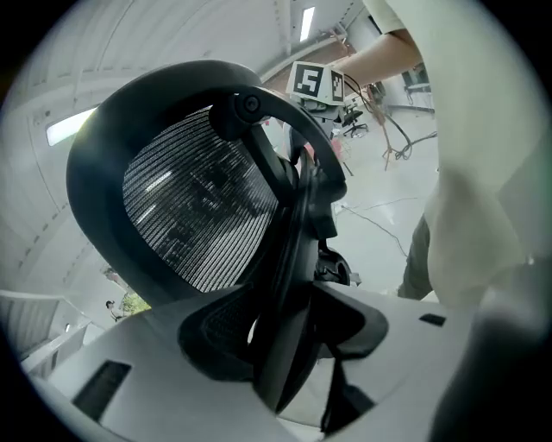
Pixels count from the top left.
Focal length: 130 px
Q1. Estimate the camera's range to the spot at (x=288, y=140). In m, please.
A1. 0.285 metres

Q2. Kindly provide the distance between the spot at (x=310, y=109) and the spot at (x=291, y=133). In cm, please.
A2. 7.5 centimetres

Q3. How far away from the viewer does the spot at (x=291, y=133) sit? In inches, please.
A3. 10.5 inches

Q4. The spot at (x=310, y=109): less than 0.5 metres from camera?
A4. Yes

